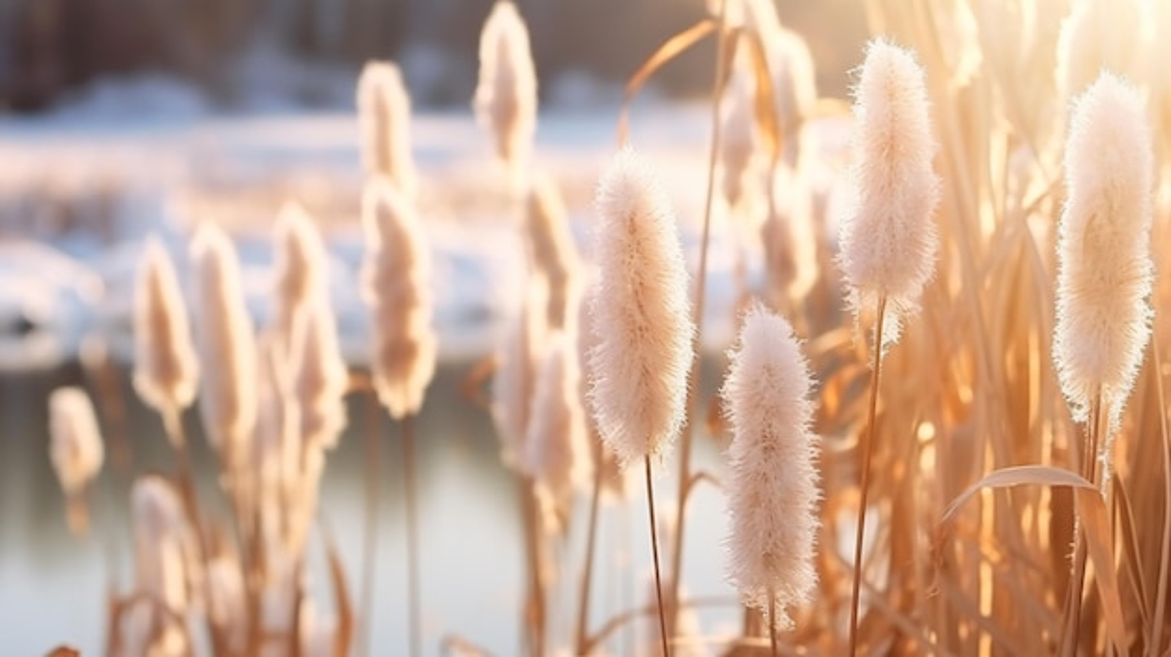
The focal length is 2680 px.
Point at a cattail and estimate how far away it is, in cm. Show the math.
Location: (1102, 249)
Endpoints: (1102, 478), (1113, 77)
Apparent size = √((1113 - 1102)² + (478 - 77)²) = 401 px
True size ≈ 18.0 cm
Distance = focal length · true size / apparent size = 2680 · 18.0 / 401 = 120.3 cm
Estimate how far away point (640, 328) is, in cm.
127.5
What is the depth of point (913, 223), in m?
1.278
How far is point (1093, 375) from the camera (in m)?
1.227
